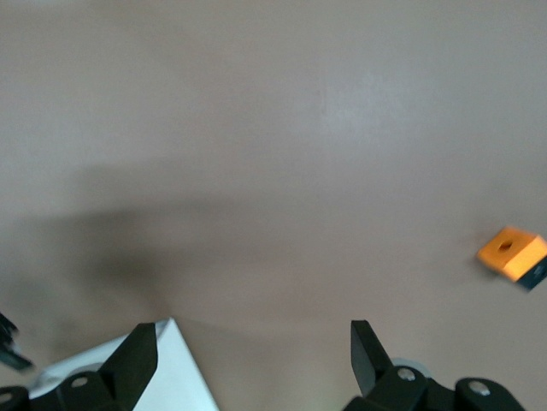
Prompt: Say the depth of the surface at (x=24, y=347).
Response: around 25 in

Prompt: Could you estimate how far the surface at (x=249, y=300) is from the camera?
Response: around 24 in

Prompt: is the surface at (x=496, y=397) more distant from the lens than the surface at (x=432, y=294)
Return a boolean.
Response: false

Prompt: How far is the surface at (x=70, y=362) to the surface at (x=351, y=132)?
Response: around 27 in

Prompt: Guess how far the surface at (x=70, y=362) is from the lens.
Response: around 25 in

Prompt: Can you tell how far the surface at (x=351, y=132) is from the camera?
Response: around 22 in

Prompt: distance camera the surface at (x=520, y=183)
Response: around 23 in

